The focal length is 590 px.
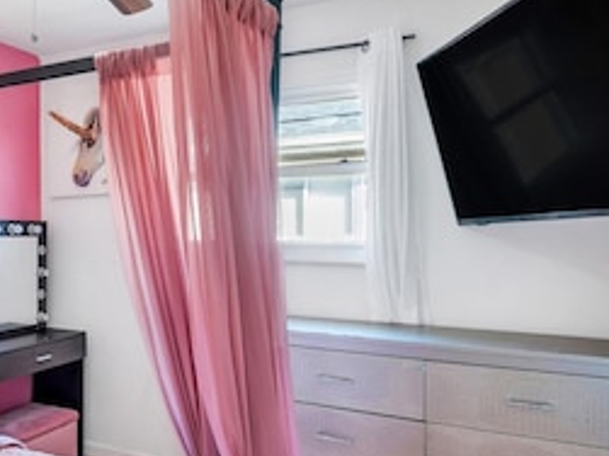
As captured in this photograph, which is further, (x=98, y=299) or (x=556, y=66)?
(x=98, y=299)

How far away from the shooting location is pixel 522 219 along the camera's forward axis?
2.54 meters

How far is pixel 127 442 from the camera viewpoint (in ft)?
11.2

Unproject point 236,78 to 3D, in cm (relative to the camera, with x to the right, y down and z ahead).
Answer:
(-18, -37, 147)

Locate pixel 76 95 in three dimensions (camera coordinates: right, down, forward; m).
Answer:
(-1.44, -0.84, 3.50)

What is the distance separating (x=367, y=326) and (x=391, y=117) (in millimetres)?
972

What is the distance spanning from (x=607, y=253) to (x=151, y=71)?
2.10 m

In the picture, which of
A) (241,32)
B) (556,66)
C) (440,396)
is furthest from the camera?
(440,396)

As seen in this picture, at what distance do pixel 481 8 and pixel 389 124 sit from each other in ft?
2.10

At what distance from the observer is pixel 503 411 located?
8.25ft

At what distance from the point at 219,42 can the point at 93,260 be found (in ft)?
7.87

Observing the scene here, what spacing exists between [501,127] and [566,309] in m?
0.92

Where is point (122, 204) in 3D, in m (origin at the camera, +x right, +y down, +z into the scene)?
(-0.50, -0.06, 1.55)

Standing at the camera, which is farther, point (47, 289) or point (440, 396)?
point (47, 289)

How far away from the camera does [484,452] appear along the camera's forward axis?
2.52 metres

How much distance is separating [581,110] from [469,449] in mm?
1287

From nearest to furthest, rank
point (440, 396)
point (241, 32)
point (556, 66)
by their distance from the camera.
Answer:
point (241, 32), point (556, 66), point (440, 396)

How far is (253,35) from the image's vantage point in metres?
1.60

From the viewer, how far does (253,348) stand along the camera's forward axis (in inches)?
58.7

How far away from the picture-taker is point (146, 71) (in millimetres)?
1577

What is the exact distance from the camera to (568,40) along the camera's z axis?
6.75ft

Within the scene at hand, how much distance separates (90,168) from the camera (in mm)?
3426
